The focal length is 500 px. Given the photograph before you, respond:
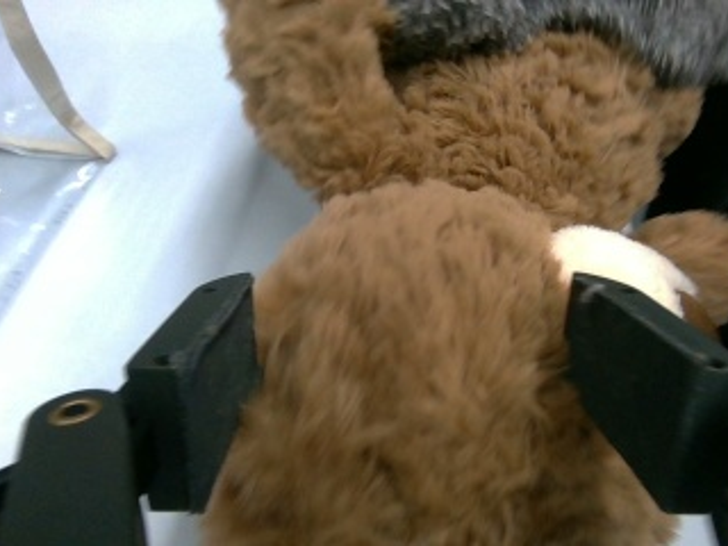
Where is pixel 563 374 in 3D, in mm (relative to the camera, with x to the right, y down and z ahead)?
(39, 20, 97)

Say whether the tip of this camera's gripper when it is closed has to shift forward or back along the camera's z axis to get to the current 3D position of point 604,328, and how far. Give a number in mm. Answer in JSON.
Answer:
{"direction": "back", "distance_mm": 29}

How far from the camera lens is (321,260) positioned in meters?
0.101

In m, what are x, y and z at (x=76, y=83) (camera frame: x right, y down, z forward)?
(-0.186, -0.123, 0.318)

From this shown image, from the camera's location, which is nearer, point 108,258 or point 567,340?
point 567,340

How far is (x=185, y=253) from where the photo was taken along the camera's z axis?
241 mm

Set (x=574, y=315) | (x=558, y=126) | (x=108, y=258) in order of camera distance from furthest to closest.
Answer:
(x=108, y=258) > (x=558, y=126) > (x=574, y=315)

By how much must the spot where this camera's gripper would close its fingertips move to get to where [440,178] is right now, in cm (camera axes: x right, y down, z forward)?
(1.4, -3.7, 4.2)

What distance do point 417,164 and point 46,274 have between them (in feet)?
0.612

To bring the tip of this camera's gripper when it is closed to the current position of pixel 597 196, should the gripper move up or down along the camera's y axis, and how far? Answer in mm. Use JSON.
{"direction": "up", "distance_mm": 33}

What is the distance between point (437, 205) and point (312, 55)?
0.231 feet

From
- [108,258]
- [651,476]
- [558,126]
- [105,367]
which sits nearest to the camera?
[651,476]

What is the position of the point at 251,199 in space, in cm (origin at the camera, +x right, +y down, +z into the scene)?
(-6.0, -3.9, 26.2)

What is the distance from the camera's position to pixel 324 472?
3.42 inches

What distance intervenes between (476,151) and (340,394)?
9.7cm

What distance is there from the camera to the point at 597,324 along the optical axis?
3.43 inches

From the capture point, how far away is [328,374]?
0.299 feet

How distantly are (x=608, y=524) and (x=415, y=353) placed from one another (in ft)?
0.158

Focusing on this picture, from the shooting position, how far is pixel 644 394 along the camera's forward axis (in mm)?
72

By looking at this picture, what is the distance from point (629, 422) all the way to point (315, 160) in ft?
0.389

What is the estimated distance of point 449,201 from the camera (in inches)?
4.99

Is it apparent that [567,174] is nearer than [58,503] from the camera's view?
No

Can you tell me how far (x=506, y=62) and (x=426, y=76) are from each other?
1.04 inches

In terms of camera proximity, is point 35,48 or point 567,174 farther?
point 35,48

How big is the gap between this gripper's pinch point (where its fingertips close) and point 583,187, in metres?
0.085

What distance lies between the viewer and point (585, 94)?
0.162m

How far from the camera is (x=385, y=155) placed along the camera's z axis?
156 mm
